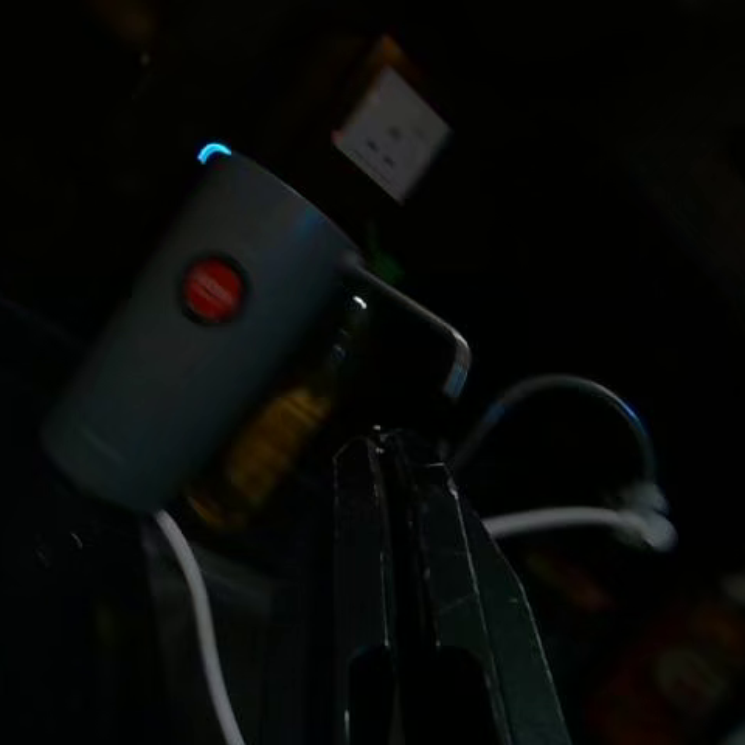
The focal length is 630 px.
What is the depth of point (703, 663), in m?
0.710
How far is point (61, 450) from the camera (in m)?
0.457
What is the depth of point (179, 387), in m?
0.453
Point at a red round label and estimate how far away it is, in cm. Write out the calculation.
Pixel: (214, 286)
Opposite edges: (213, 258), (213, 322)
Span in pixels = 322 - 258 = 64 px
Real span: about 4.6 cm
Distance from the camera = focal length * real span / span in pixels = 630 * 4.6 / 64 = 45.3 cm
